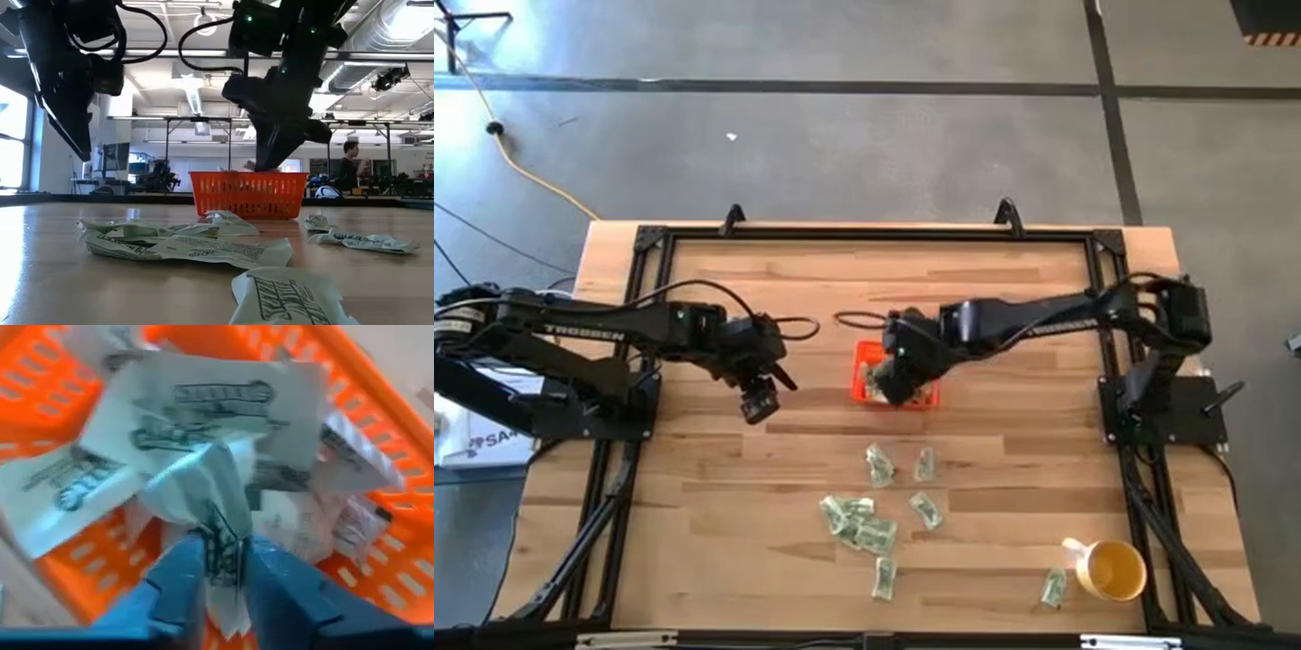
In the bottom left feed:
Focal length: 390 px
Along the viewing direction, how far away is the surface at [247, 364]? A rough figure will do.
12 cm
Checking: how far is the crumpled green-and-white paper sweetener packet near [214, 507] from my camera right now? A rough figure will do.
12 cm
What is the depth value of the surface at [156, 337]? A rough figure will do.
16 cm
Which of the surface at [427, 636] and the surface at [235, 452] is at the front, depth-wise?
the surface at [427, 636]
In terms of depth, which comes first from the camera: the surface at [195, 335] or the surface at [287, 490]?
the surface at [287, 490]
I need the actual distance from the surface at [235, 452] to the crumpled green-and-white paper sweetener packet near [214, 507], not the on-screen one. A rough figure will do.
2 cm
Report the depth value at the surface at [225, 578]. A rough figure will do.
12 cm
